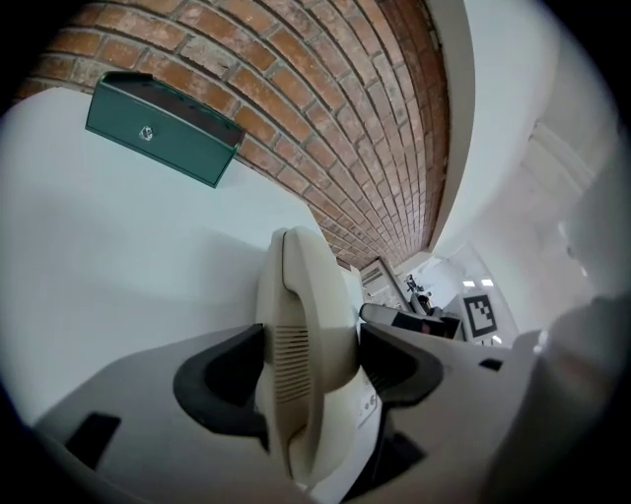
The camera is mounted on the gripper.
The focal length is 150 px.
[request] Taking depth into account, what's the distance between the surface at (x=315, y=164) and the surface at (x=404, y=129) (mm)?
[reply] ~360 mm
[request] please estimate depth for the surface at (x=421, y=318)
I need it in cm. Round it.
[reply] ~13 cm
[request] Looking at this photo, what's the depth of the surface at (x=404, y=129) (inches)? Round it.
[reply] ~16 in
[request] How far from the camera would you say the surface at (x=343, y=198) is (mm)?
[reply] ~592 mm
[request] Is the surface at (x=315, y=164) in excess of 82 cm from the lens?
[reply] no
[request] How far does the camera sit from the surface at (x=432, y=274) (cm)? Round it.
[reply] ~551 cm
